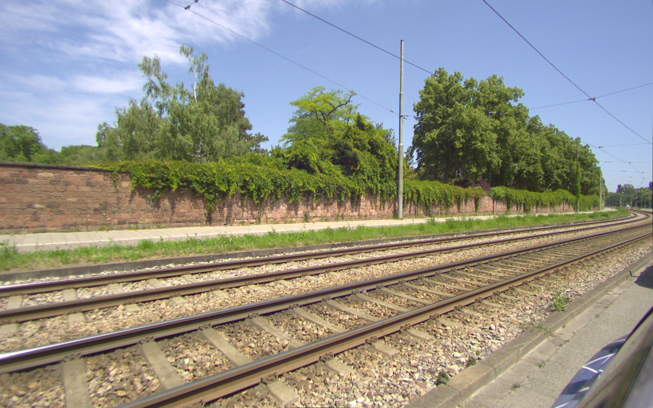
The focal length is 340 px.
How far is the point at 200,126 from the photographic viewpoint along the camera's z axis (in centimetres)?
2746

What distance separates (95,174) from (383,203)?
15871mm

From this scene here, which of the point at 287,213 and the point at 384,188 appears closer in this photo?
the point at 287,213

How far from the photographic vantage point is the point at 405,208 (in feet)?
78.3

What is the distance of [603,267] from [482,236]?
706 cm

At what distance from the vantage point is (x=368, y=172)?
20514 millimetres

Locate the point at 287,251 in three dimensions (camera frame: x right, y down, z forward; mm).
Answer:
(-962, 1397, 9461)

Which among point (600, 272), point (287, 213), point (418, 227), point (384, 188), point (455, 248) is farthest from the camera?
point (384, 188)

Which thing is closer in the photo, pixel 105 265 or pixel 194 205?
pixel 105 265

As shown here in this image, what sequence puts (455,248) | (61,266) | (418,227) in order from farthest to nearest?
(418,227) > (455,248) > (61,266)

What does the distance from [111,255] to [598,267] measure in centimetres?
1109

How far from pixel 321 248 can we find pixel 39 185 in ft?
29.8

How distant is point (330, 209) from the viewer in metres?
18.8

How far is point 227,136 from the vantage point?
93.4 feet

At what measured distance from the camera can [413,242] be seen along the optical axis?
39.1 ft

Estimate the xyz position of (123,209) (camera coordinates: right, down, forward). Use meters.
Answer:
(-7.11, 0.32, 12.12)

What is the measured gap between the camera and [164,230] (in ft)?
40.7

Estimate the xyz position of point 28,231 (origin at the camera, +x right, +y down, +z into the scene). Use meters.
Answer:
(-9.10, 0.94, 10.46)

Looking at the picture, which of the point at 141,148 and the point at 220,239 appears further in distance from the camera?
the point at 141,148

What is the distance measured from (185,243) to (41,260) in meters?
2.96

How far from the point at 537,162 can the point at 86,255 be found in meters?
56.2

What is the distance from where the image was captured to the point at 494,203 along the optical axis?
34.5m

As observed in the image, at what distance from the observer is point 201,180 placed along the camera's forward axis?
44.6 ft
